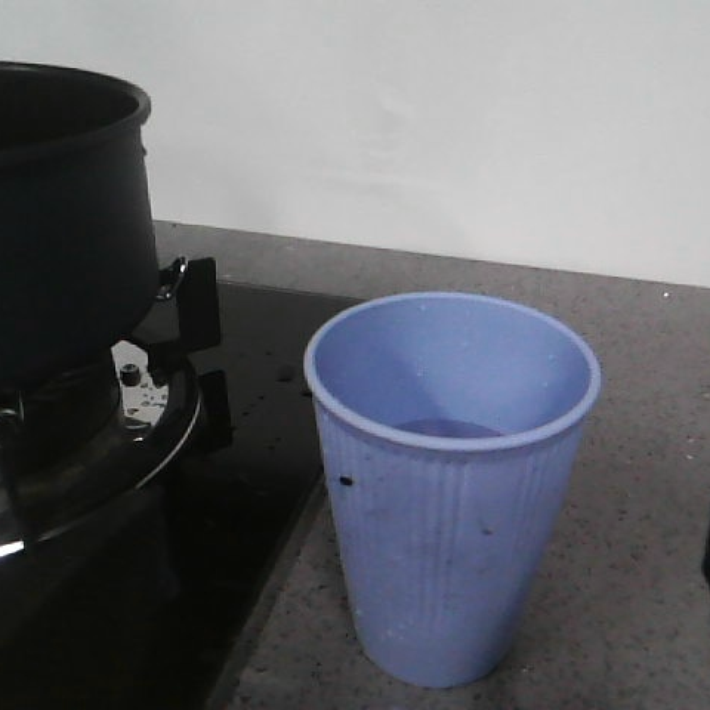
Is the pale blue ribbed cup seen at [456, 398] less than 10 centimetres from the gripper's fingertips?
No.

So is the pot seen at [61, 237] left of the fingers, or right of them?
Left.

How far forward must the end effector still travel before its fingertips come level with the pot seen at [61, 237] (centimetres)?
13.7 centimetres.

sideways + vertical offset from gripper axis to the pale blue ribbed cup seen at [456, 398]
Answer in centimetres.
Right 0.5 centimetres; down 3.7 centimetres.

